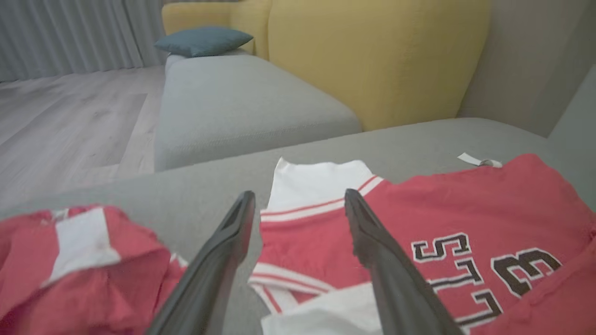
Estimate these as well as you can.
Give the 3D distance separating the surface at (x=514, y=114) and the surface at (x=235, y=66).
approx. 105.2 centimeters
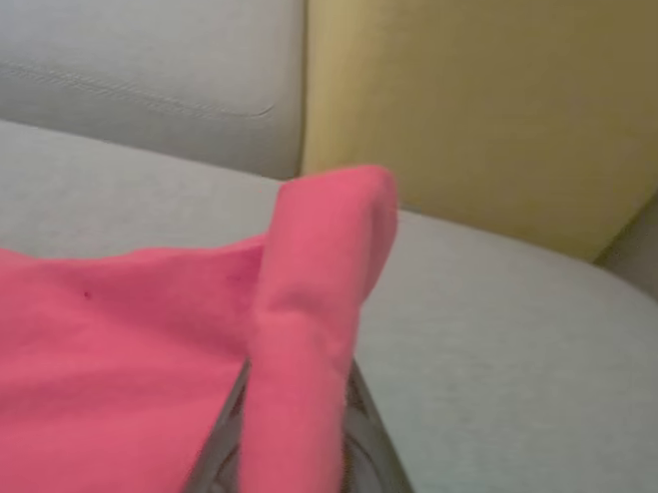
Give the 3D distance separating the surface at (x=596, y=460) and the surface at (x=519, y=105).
approx. 26.8 centimeters
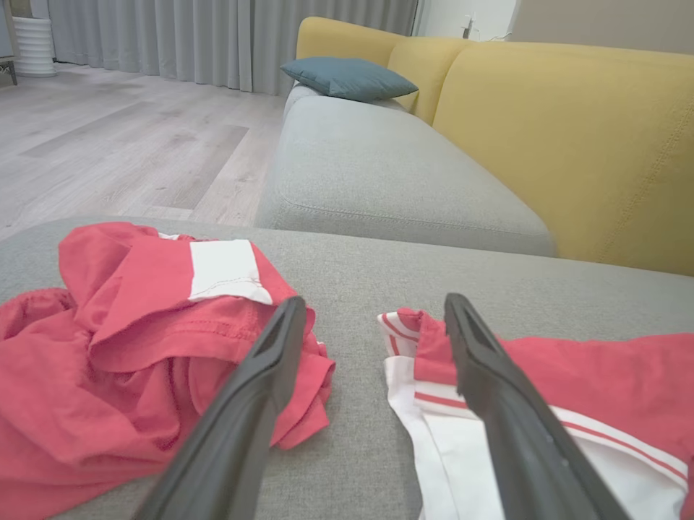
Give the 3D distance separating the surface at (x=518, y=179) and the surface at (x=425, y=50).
approx. 120.1 centimeters
